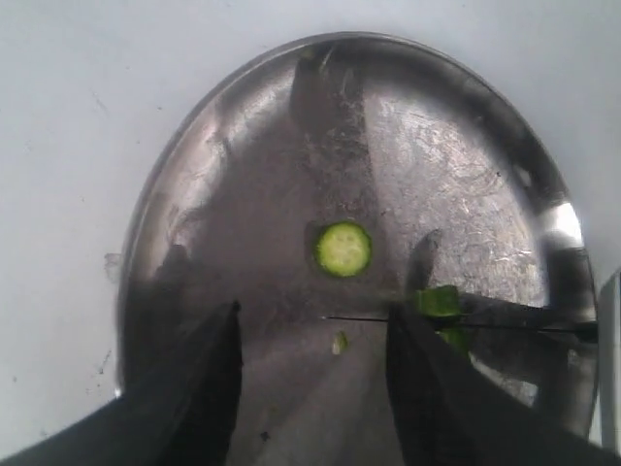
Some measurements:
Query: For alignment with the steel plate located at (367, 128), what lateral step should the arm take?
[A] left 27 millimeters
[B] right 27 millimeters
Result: [B]
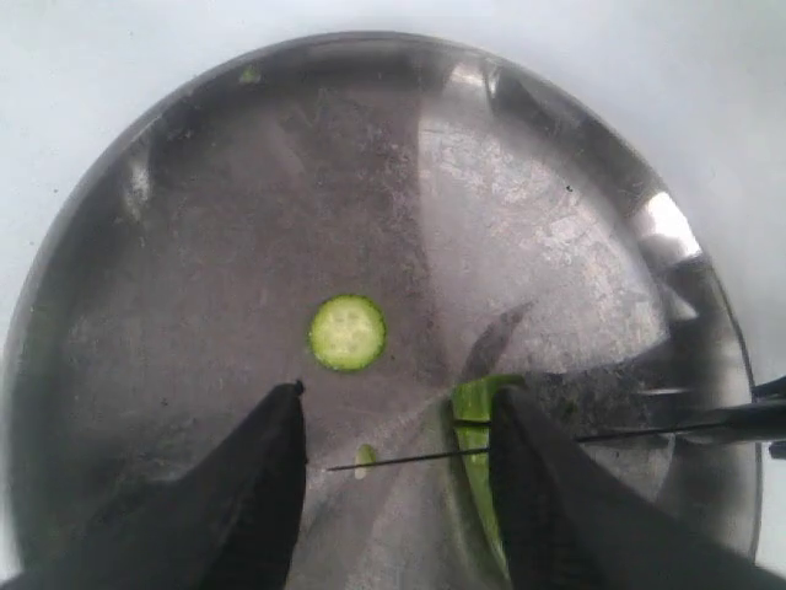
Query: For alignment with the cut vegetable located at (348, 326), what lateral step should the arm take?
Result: Left 14 millimeters.
